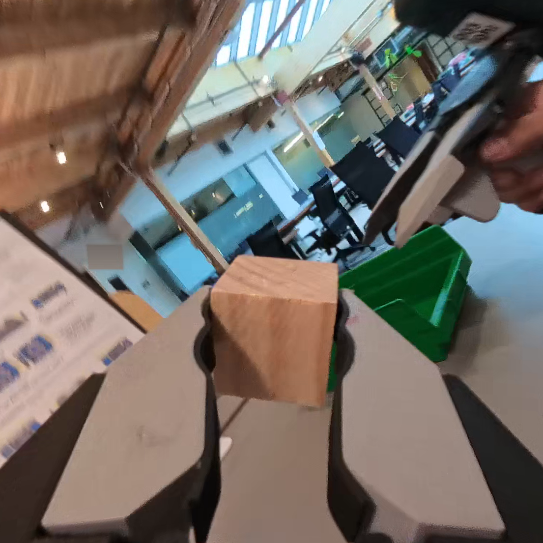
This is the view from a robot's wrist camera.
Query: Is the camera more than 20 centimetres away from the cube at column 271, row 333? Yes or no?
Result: no
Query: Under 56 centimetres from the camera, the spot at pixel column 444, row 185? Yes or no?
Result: yes
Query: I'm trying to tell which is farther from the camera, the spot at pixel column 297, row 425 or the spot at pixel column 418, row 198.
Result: spot at pixel column 297, row 425
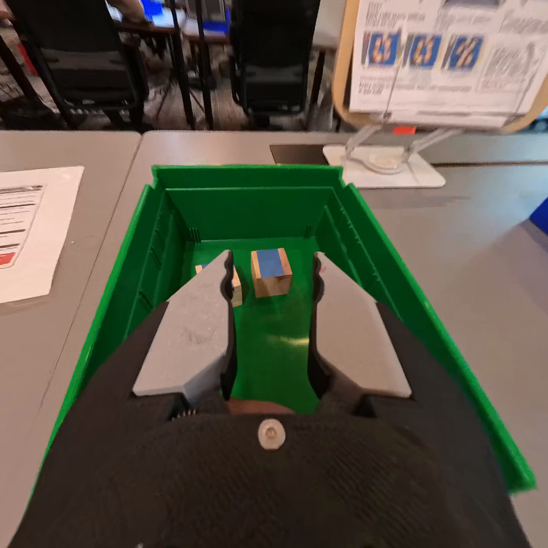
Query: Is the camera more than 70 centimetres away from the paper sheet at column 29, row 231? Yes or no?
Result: no
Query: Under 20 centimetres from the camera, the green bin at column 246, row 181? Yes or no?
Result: no
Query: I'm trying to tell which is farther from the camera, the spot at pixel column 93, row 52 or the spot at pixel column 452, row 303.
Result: spot at pixel column 93, row 52
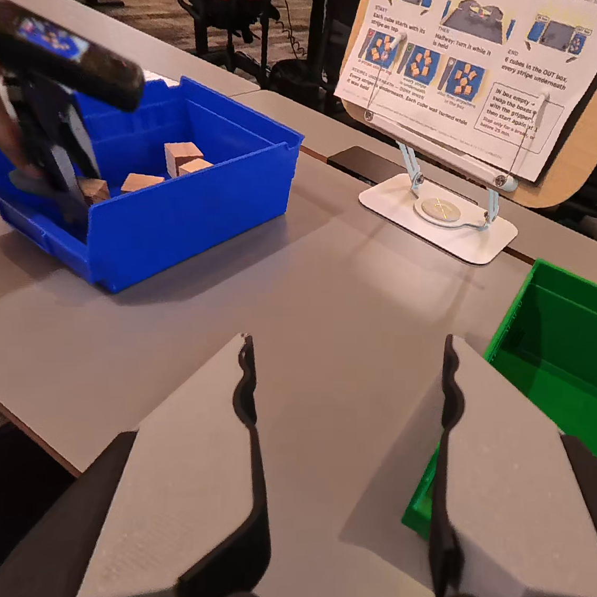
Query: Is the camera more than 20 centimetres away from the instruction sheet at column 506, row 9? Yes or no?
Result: yes
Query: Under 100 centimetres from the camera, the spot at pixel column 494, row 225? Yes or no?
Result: yes
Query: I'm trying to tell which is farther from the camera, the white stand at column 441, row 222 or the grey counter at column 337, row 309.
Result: white stand
